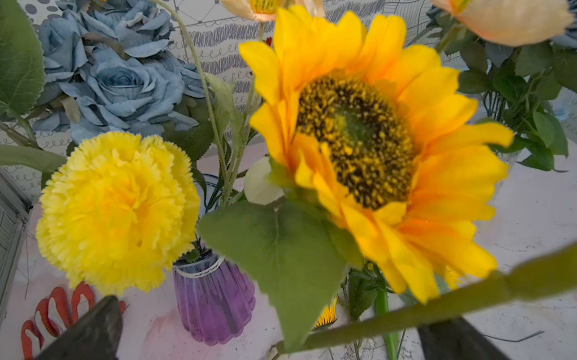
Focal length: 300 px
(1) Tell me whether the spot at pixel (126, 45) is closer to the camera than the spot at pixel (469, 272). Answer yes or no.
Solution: No.
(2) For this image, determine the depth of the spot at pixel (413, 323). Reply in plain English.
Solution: In this image, the depth of the spot at pixel (413, 323) is roughly 9.9 centimetres.
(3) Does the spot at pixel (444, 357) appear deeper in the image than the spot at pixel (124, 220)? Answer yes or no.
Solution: No.
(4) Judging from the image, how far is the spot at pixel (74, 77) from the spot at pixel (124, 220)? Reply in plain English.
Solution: Going straight from the spot at pixel (74, 77) to the spot at pixel (124, 220) covers 13.1 centimetres.
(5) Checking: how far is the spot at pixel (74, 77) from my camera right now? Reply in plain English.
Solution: The picture puts the spot at pixel (74, 77) at a depth of 20.4 centimetres.
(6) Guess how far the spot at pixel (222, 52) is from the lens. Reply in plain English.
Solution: The camera sees the spot at pixel (222, 52) at a depth of 54.0 centimetres.
